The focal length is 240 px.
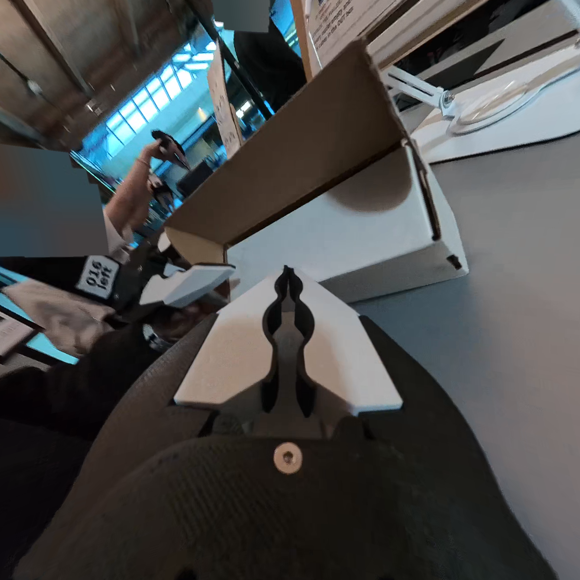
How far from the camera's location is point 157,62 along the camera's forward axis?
4.733 meters

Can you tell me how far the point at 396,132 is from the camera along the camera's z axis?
0.127 meters

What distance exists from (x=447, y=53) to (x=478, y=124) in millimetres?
2074

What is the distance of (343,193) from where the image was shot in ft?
0.503

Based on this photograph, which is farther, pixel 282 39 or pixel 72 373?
pixel 282 39

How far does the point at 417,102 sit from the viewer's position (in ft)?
1.544

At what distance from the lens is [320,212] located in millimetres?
163

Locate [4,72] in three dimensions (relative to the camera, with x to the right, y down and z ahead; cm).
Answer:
(-376.6, -287.2, 321.5)

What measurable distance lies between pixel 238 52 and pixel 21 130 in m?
4.465

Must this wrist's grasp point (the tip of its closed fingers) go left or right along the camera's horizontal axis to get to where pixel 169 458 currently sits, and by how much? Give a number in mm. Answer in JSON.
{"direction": "left", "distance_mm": 25}

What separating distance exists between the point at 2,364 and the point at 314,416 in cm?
90.9

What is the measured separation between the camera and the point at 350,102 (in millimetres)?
114

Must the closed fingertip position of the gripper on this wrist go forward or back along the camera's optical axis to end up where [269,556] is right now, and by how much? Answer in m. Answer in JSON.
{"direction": "back", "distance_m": 0.114}

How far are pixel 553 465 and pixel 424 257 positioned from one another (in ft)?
0.341

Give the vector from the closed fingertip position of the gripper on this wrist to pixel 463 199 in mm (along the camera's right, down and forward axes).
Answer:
(166, -71, 79)

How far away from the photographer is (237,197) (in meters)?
0.166

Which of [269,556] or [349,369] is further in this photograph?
[349,369]

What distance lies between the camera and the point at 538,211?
0.177 metres

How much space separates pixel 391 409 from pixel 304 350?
0.096 ft

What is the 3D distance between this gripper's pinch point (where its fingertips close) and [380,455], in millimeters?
115

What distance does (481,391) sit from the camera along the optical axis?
0.133 m

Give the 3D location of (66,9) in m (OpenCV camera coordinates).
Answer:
(-2.937, -3.674, 3.191)

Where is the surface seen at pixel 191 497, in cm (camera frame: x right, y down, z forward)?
(-1.8, 3.8, 4.4)

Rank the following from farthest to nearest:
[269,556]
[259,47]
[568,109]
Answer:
[259,47], [568,109], [269,556]

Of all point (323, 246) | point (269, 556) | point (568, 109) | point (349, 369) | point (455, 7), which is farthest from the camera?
point (568, 109)

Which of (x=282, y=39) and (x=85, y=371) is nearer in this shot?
(x=85, y=371)

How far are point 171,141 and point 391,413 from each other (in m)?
1.333
